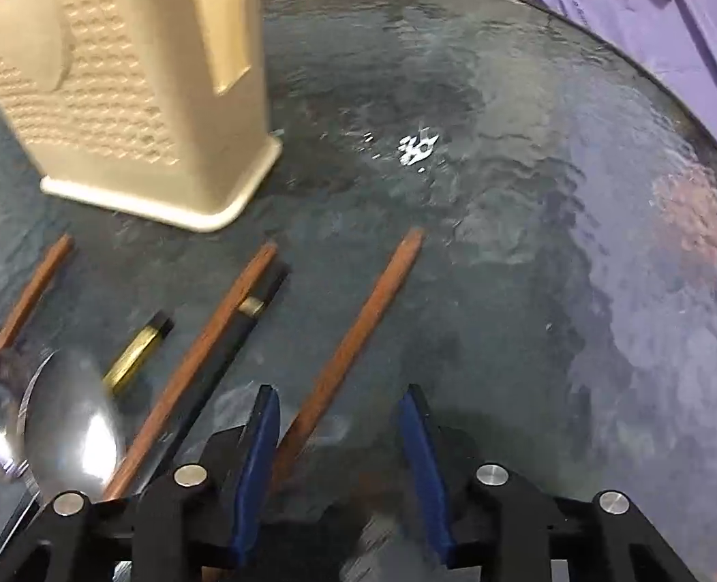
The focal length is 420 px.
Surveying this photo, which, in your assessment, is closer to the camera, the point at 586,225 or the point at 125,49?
the point at 125,49

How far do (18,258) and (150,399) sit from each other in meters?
0.12

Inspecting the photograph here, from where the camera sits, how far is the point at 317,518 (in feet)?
0.37

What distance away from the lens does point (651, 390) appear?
5.29 inches

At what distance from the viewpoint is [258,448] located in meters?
0.09

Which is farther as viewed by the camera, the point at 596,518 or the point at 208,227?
the point at 208,227

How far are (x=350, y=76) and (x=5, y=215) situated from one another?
8.97 inches

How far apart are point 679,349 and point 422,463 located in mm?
136

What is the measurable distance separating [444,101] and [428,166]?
62 millimetres

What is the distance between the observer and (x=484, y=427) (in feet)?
0.42

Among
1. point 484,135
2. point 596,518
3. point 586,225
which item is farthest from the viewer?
point 484,135

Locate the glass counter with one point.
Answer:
(578, 256)

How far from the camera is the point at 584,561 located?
0.06 metres

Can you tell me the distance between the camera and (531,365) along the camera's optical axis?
140 millimetres

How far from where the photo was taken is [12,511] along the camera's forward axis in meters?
0.10

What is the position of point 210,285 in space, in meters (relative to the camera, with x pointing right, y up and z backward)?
(-0.057, 0.002, -0.155)

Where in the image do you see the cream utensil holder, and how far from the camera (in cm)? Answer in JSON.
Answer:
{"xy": [120, 74], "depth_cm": 10.7}

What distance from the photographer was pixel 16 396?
4.10 inches

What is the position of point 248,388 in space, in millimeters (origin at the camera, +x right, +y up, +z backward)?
(-37, -32, -134)
